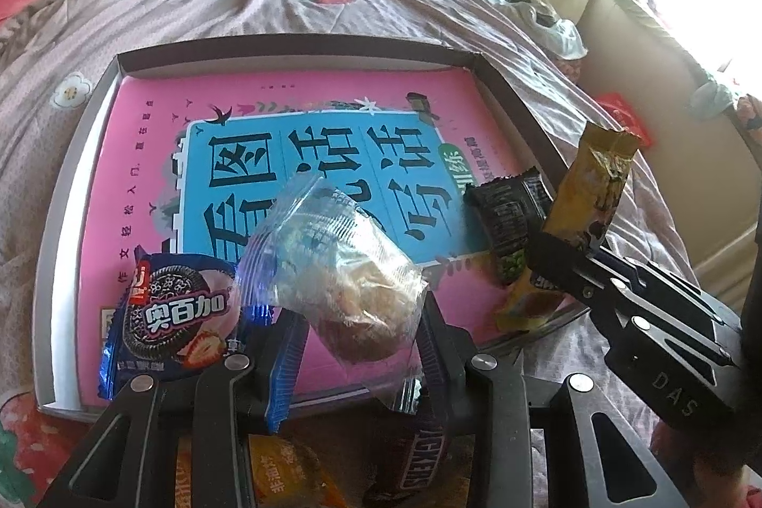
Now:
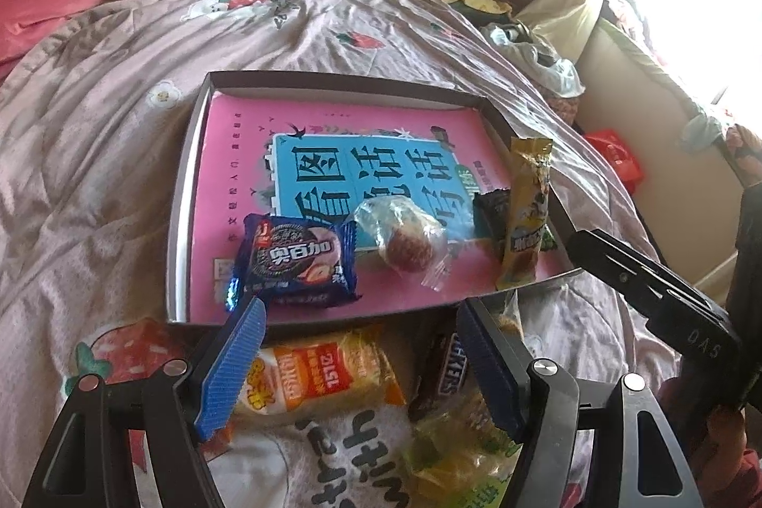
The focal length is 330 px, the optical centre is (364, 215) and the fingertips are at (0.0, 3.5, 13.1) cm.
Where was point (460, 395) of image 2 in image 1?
[429, 493]
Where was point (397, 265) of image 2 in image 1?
[321, 321]
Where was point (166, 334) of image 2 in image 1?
[48, 415]
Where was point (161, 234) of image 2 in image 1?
[32, 286]
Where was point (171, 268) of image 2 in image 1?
[40, 333]
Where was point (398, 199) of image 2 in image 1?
[337, 207]
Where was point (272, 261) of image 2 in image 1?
[148, 326]
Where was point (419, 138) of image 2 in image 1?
[389, 110]
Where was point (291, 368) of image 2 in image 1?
[182, 477]
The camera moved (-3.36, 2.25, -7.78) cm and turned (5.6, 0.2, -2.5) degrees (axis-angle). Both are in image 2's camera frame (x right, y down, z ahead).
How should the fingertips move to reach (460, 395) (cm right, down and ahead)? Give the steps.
In image 1: (429, 493)
Lens distortion: too large to triangulate
Estimated depth ~ 16.6 cm
Right of the camera ~ 5.6 cm
Down from the camera ~ 10.5 cm
From the fingertips = (right, down, depth) - fingertips = (5.6, 10.5, 16.6) - (0.0, 3.5, 13.1) = (5.6, 7.0, 3.5) cm
Would closing now pinch that exact spot? no
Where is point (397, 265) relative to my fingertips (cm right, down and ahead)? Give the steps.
In image 1: (321, 321)
Lens distortion: small
Without the rotation = (321, 321) rotated by (-5.6, -0.2, 2.5) degrees = (313, 356)
Shift in y = 356 - 265 = 91 px
Pixels from centre = 356 - 215 = 141 px
Depth = (focal length * move down - pixels from centre * move ahead) / shift = (330 * 2.25 - 141 * (-7.78)) / 91 = (742.5 - (-1096.98)) / 91 = 1839.48 / 91 = 20.2 cm
Right of the camera = (x - centre x) * depth / focal length = (397 - 364) * 20.2 / 330 = 2.0 cm
Down from the camera = (y - centre y) * depth / focal length = (265 - 215) * 20.2 / 330 = 3.1 cm
From the fingertips = (right, down, depth) - fingertips = (2.0, 3.1, 20.2) - (0.0, 3.5, 13.1) = (2.0, -0.4, 7.1) cm
Would closing now pinch that exact spot? no
